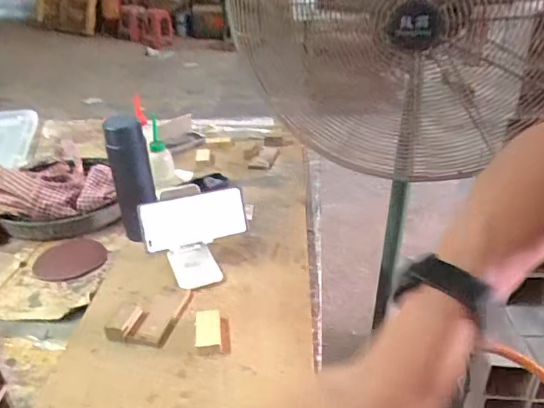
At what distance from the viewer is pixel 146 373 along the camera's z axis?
561mm

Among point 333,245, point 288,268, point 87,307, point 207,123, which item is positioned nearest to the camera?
point 87,307

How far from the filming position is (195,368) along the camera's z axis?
56.3cm

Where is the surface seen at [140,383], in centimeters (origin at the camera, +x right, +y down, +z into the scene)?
(-15.5, 21.2, 55.1)

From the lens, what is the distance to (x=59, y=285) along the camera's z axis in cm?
73.9

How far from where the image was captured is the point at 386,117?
70.7cm

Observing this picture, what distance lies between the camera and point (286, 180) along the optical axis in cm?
102.6

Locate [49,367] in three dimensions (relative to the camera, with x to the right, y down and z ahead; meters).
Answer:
(-0.285, 0.210, 0.597)

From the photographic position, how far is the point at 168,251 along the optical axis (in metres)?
0.72

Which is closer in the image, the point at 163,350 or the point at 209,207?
the point at 163,350

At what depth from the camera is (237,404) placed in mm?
518

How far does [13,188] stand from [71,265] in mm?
193

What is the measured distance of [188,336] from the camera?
60.6 centimetres

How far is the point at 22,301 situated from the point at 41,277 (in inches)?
2.16

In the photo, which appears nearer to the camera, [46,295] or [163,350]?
[163,350]

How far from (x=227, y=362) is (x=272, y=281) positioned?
0.18 metres

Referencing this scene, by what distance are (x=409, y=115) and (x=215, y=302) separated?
15.61 inches

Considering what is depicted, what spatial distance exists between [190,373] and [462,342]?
0.37m

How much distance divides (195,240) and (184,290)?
87 mm

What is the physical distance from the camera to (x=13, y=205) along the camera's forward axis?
861 mm

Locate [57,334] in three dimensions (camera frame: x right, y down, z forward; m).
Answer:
(-0.300, 0.183, 0.650)

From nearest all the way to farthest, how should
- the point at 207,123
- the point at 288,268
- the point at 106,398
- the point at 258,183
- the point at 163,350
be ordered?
the point at 106,398 < the point at 163,350 < the point at 288,268 < the point at 258,183 < the point at 207,123

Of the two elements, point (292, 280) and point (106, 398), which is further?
point (292, 280)
